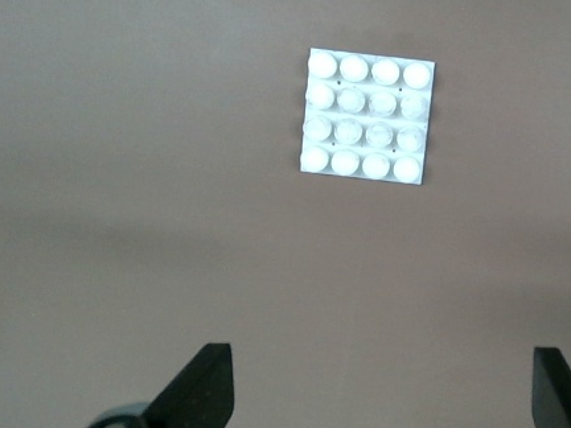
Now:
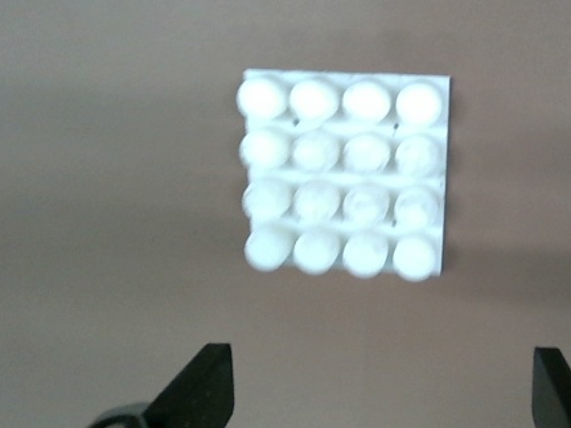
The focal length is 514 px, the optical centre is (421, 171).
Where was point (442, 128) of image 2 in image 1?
[428, 92]
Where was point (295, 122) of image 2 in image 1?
[338, 82]
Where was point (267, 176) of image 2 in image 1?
[319, 113]
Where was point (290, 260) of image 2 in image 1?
[327, 168]
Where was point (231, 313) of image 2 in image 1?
[282, 206]
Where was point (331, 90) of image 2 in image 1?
[364, 63]
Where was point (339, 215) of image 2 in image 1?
[361, 141]
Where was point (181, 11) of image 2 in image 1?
[276, 9]
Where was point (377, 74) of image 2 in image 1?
[391, 57]
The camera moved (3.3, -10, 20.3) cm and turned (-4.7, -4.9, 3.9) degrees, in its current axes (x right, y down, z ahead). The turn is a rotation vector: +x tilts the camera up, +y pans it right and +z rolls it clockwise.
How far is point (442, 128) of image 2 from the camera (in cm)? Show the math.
Same point in image 1: (428, 92)
Lens distortion: small
Without the rotation = (428, 92) rotated by (4.7, 4.9, -3.9) degrees = (466, 46)
Disparity in y = 46 - 128 = -82 px
Pixels from centre = 46 - 171 = -125 px
Depth = (focal length · move down - pixels from centre · move ahead) / disparity = (514 · (-10) - (-125) · 20.3) / (-82) = (-5140 - (-2537.5)) / (-82) = -2602.5 / (-82) = 31.7 cm
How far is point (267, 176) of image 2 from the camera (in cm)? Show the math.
Same point in image 1: (319, 113)
Lens distortion: small
Without the rotation = (319, 113) rotated by (4.7, 4.9, -3.9) degrees = (358, 77)
Disparity in y = 77 - 176 = -99 px
Pixels from centre = 77 - 171 = -94 px
Depth = (focal length · move down - pixels from centre · move ahead) / disparity = (514 · (-10) - (-94) · 20.3) / (-99) = (-5140 - (-1908.2)) / (-99) = -3231.8 / (-99) = 32.6 cm
